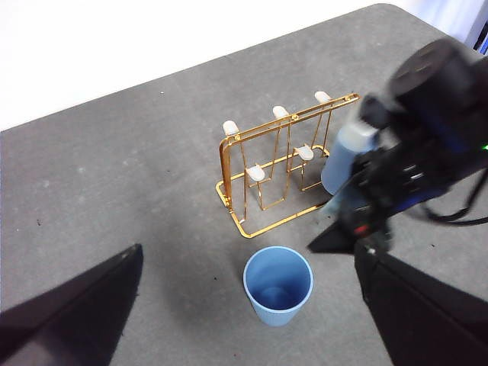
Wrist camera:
Operator: How far must the end effector move forward until its tips are level with the cup (inches)?
Robot: Approximately 11.9 inches.
Operator: how much sideways and how much vertical for the gripper to target the cup
Use inches.
Robot: 1.7 inches to the right and 9.4 inches down to line up with the cup.
